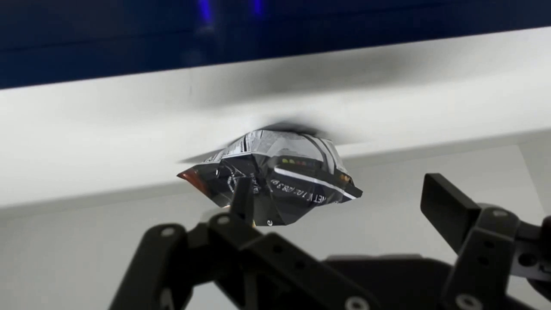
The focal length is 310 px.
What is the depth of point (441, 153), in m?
0.476
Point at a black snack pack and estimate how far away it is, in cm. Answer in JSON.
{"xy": [289, 160], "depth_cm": 26.5}
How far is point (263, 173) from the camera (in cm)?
27.4
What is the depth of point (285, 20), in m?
0.171
